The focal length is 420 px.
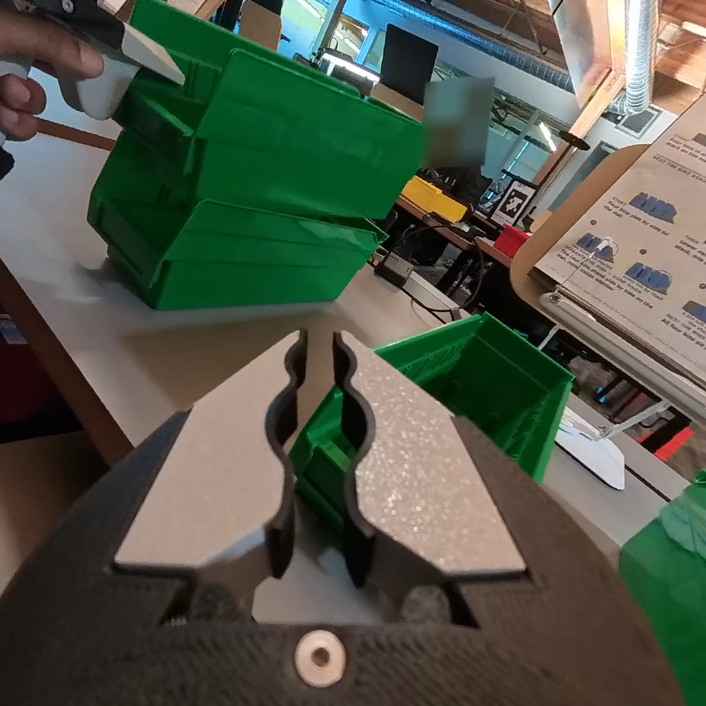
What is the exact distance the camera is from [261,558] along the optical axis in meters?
0.07

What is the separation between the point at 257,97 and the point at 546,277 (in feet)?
1.34

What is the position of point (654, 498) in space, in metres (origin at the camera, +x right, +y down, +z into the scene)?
(0.393, 0.192, 0.572)

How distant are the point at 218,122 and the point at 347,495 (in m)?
0.26

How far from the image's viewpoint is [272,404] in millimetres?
96

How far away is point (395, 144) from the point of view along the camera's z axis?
1.247ft

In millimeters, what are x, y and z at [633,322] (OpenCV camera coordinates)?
(312, -33, 496)

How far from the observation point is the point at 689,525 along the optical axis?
333mm

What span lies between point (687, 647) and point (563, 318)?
354 millimetres

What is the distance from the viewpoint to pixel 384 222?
2109 millimetres

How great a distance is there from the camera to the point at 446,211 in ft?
7.04

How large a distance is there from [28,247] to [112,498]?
1.072ft

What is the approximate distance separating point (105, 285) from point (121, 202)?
0.07 m

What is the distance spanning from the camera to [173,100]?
0.31 meters

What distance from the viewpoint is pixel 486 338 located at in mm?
444

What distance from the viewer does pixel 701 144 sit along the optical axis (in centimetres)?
53.2

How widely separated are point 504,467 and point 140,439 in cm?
20.7

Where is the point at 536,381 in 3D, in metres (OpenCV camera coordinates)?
(0.180, 0.029, 0.430)
